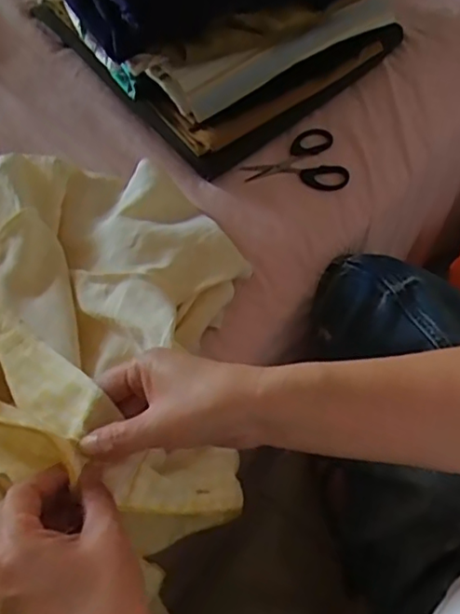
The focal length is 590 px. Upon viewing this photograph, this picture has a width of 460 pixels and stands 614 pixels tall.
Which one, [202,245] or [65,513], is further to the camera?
[202,245]

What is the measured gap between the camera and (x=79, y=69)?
1.926 feet

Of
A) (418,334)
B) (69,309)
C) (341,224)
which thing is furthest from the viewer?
(341,224)

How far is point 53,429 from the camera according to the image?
378mm

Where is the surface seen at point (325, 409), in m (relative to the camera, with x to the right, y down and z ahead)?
(0.055, 0.059, 0.338)

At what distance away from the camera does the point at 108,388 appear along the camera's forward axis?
0.378 m

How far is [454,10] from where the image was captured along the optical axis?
69.7cm

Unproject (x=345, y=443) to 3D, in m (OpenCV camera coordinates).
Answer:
(0.070, 0.082, 0.352)

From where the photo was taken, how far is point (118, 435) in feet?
1.167

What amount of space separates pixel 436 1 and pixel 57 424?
26.10 inches

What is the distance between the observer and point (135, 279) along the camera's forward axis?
442 mm

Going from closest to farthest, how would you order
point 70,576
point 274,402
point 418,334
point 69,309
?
point 70,576
point 274,402
point 69,309
point 418,334

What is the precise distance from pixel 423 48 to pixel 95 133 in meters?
0.415

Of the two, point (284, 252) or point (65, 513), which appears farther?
point (284, 252)

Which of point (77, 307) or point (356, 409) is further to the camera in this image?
point (77, 307)

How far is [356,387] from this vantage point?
0.334 m

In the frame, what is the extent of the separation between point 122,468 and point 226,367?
0.293ft

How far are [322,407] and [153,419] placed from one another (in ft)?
0.323

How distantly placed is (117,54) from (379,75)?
0.961 feet

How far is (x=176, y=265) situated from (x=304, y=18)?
0.262 metres

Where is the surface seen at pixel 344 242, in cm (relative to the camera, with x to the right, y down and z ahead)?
(11.4, -6.4, 57.2)

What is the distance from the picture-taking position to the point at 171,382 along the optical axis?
14.22 inches

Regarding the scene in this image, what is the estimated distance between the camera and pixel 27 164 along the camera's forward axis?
19.73 inches
